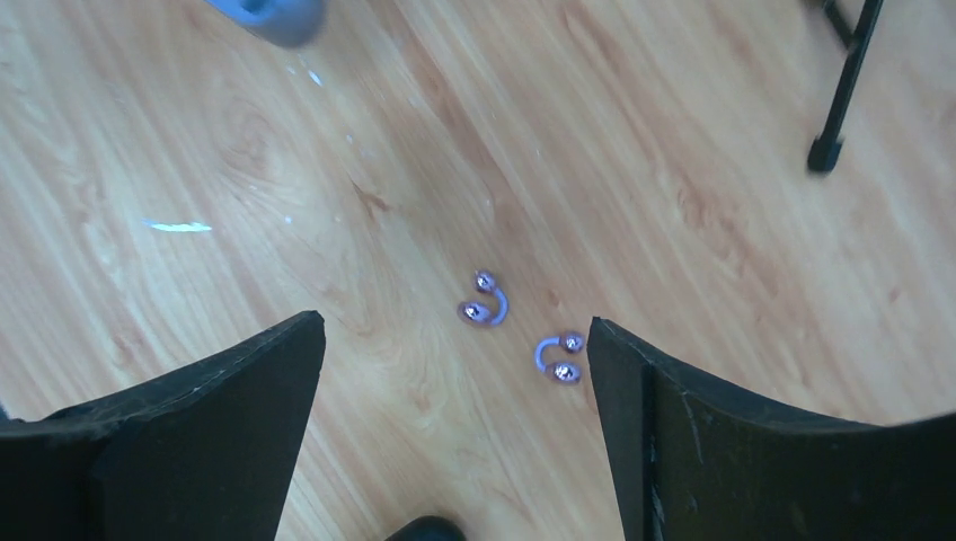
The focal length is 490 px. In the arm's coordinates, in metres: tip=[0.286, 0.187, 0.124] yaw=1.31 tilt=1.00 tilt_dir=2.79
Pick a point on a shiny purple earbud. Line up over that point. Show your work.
Shiny purple earbud: at (476, 312)
Going straight down, the gripper lands at: (435, 325)
Offset right in the image ≈ 0.021 m
Offset up in the image ≈ 0.006 m
Image right, in the arm's axes = (cos(yaw), sin(yaw)) = (cos(1.31), sin(1.31)) = (0.258, 0.966)
Image up, in the arm's axes = (-sin(yaw), cos(yaw)) = (-0.966, 0.258)
Move = offset right * image right + offset up * image up = 0.021 * (0.258, 0.966) + 0.006 * (-0.966, 0.258) = (0.000, 0.022) m
New position = tip + move = (0.286, 0.187) + (0.000, 0.022) = (0.286, 0.209) m
Length of the move = sqrt(0.000^2 + 0.022^2) = 0.022 m
Lined up already (within 0.02 m)? 0.022 >= 0.02, so no
